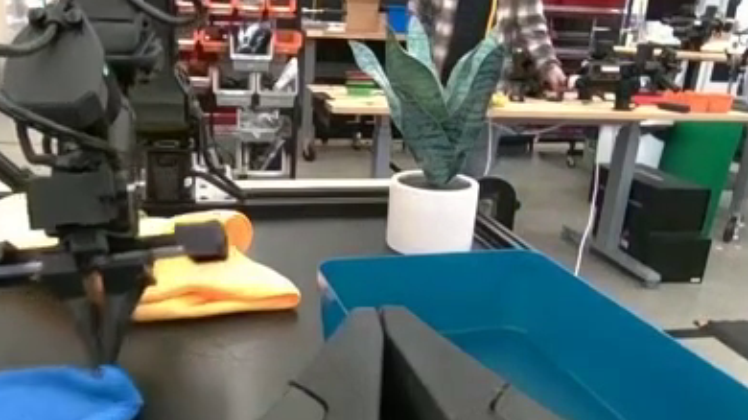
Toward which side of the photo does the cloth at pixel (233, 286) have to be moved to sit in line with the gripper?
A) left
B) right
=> B) right
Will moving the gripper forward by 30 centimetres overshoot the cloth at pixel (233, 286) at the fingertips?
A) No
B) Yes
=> A) No
